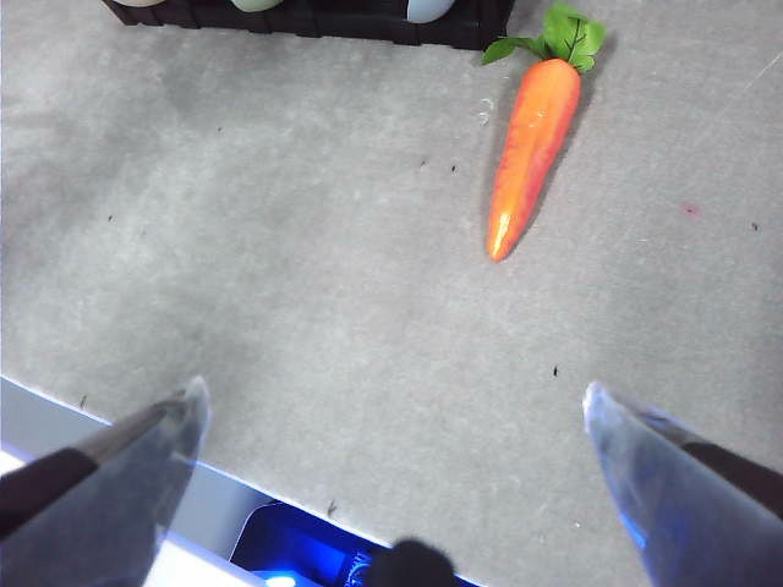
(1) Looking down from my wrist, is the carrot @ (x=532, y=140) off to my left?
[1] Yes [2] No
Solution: 2
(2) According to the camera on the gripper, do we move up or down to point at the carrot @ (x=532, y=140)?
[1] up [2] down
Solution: 1
